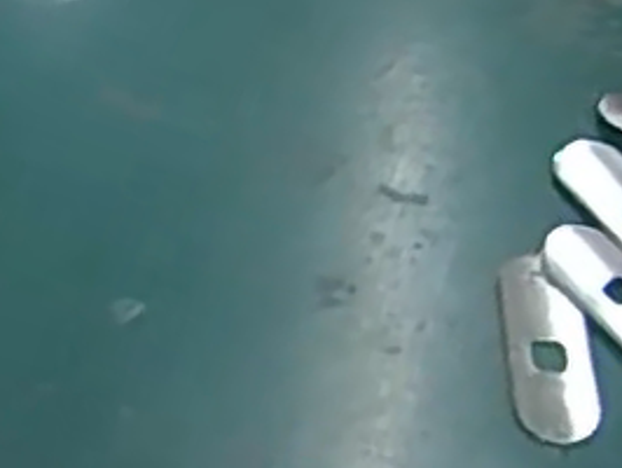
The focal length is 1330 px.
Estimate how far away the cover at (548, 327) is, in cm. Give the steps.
Edges: (530, 254), (564, 445)
Real size ≈ 4.5 cm
Size in the image = √((564 − 530)² + (445 − 254)²) = 194 px
Depth = focal length × real size / size in the image = 1330 × 4.5 / 194 = 30.9 cm
